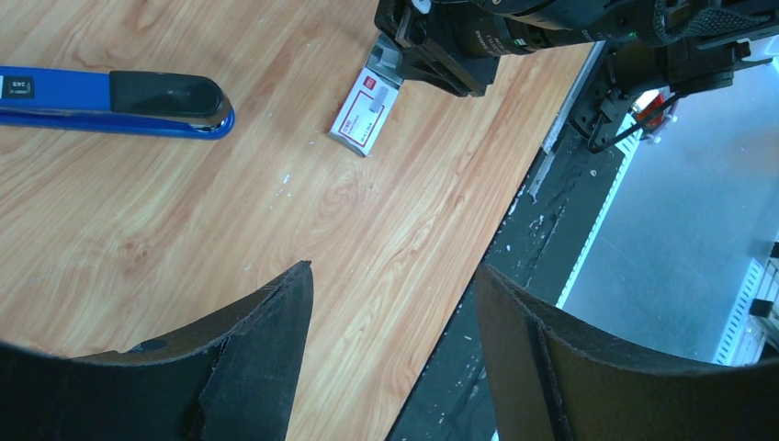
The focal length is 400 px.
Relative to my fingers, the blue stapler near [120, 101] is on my left.
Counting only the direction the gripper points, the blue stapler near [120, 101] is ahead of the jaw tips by 0.128 metres.
